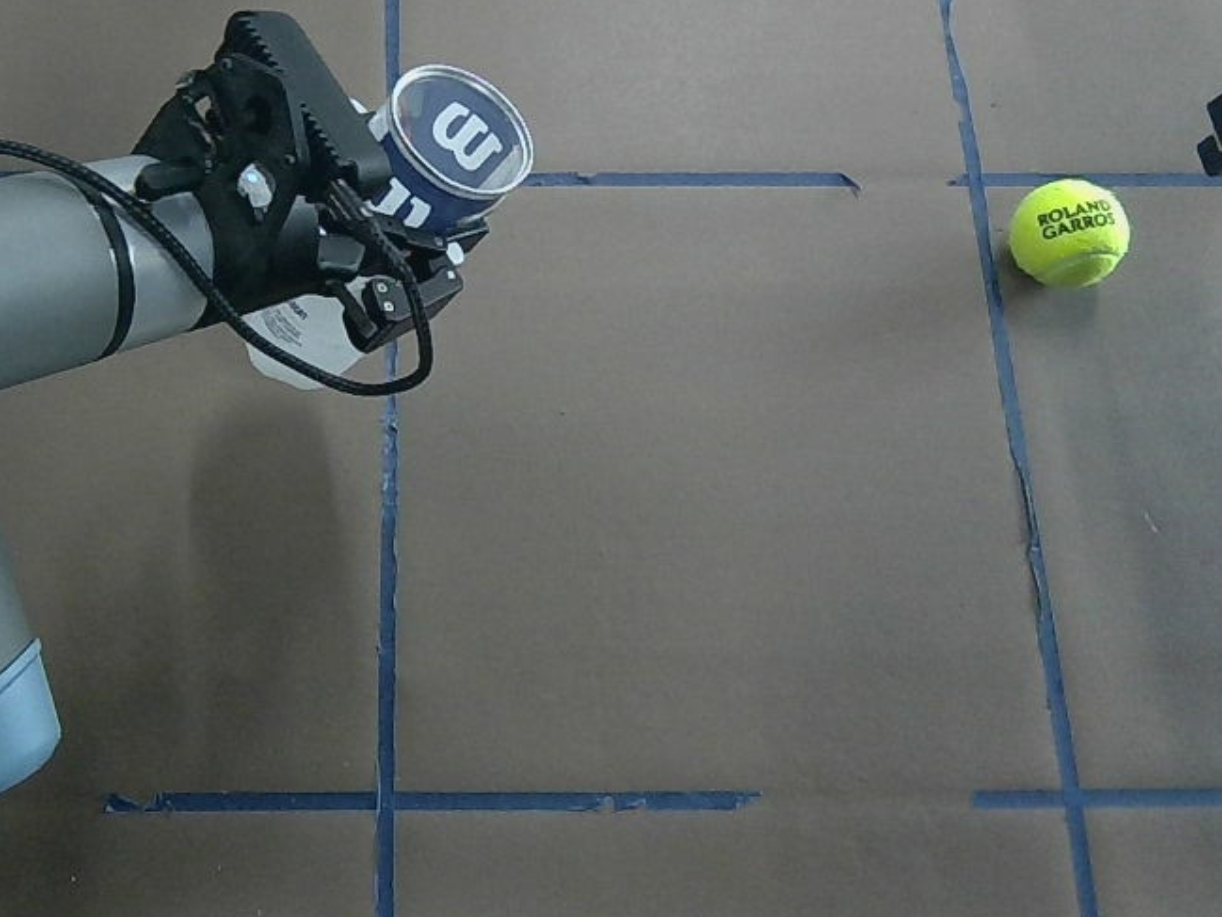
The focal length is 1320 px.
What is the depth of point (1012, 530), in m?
0.817
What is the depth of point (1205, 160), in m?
0.757
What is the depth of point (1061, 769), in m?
0.764
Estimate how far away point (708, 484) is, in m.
0.822
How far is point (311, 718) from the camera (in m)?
0.771
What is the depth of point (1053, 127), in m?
0.915
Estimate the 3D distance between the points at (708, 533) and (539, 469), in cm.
11.1
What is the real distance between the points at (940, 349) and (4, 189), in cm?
62.5
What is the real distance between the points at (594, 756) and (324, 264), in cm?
36.4
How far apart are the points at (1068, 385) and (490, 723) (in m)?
0.433
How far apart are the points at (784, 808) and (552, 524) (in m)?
0.209
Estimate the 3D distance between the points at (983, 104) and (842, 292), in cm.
18.6
